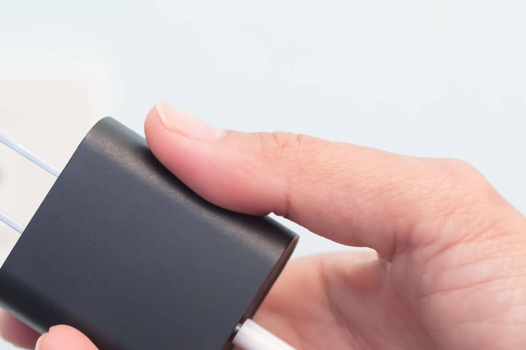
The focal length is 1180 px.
[INFO] the black charger block at (139, 262) z distance from camera: 0.248 meters
[INFO] larger camera distance the point at (134, 26) or the point at (432, 252): the point at (134, 26)
[INFO] camera depth of the point at (112, 296): 0.248 meters
[INFO] the black charger block at (139, 262) to the point at (329, 345) straight line: 0.085 meters
[INFO] the point at (329, 345) distance from lens: 0.309 meters
